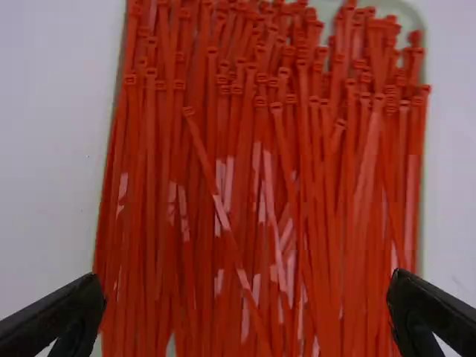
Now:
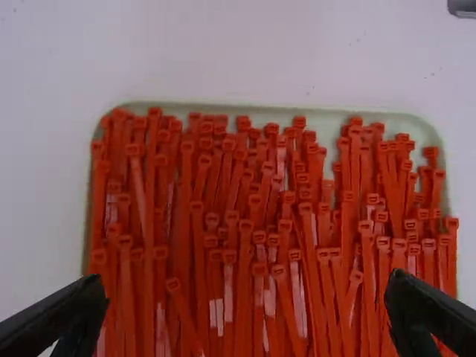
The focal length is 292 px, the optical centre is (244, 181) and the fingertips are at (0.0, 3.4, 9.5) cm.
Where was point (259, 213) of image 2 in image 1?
[263, 62]
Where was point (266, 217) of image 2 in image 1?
[269, 68]
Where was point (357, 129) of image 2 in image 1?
[352, 6]
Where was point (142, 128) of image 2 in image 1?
out of view
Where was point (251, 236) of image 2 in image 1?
[255, 76]
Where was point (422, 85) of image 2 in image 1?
out of view
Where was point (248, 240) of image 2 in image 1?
[252, 80]
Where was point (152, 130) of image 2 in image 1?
out of view
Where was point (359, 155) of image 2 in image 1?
[352, 29]
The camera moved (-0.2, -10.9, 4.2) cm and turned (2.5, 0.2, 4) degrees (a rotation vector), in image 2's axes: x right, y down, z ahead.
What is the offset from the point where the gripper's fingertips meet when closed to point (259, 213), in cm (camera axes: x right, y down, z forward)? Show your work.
Same point in image 1: (263, 62)
Lens distortion: small
Corrected for the turn = (263, 62) rotated by (-2.5, -0.2, -4) degrees = (254, 76)
Parallax in y = 76 - 213 = -137 px
Pixels from centre = 76 - 181 = -105 px
Depth = (focal length * move down - pixels from centre * move ahead) / parallax = (292 * (-10.9) - (-105) * 4.2) / (-137) = (-3182.8 - (-441)) / (-137) = -2741.8 / (-137) = 20.0 cm
Right of the camera = (x - centre x) * depth / focal length = (259 - 244) * 20.0 / 292 = 1.0 cm
Down from the camera = (y - centre y) * depth / focal length = (213 - 181) * 20.0 / 292 = 2.2 cm
Offset = (right, down, depth) - fingertips = (1.0, 2.2, 20.0) - (0.0, 3.4, 9.5) = (1.0, -1.2, 10.5) cm
Between the fingers? no
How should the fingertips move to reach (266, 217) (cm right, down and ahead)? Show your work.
Same point in image 1: (269, 68)
Lens distortion: small
Corrected for the turn = (269, 68) rotated by (-2.5, -0.2, -4) degrees = (260, 81)
Parallax in y = 81 - 217 = -136 px
Pixels from centre = 81 - 181 = -100 px
Depth = (focal length * move down - pixels from centre * move ahead) / parallax = (292 * (-10.9) - (-100) * 4.2) / (-136) = (-3182.8 - (-420)) / (-136) = -2762.8 / (-136) = 20.3 cm
Right of the camera = (x - centre x) * depth / focal length = (266 - 244) * 20.3 / 292 = 1.5 cm
Down from the camera = (y - centre y) * depth / focal length = (217 - 181) * 20.3 / 292 = 2.5 cm
Offset = (right, down, depth) - fingertips = (1.5, 2.5, 20.3) - (0.0, 3.4, 9.5) = (1.5, -0.9, 10.8) cm
Between the fingers? no
